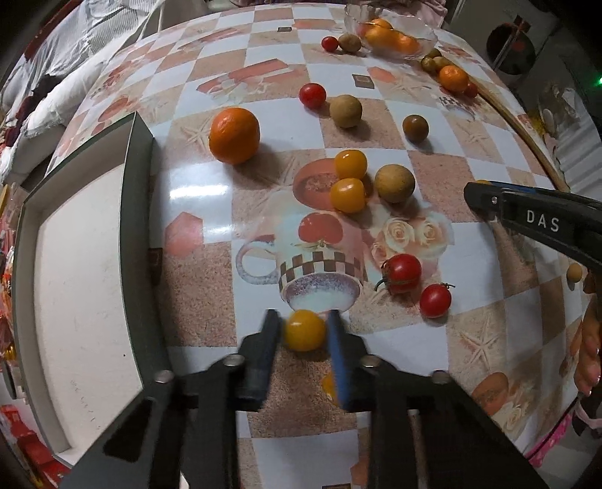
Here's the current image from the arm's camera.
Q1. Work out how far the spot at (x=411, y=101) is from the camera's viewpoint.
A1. 0.173 metres

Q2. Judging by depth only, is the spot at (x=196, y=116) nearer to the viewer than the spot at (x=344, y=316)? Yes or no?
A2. no

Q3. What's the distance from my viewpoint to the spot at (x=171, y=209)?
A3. 0.143 metres

